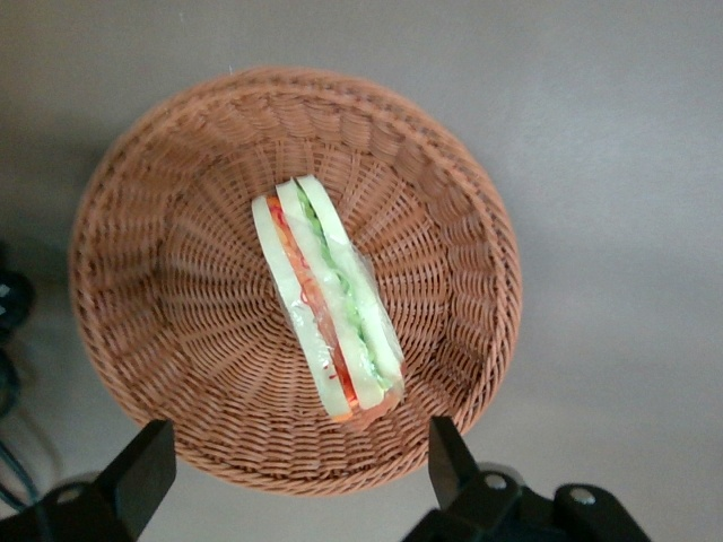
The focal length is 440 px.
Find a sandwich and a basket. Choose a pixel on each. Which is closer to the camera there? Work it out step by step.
Sandwich: at (328, 306), depth ~ 23.7 cm
Basket: at (171, 282), depth ~ 32.6 cm
Comparison: 23.7 < 32.6
Answer: sandwich
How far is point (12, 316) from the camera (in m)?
0.332
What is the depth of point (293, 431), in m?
0.348
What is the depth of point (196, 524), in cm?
41.0
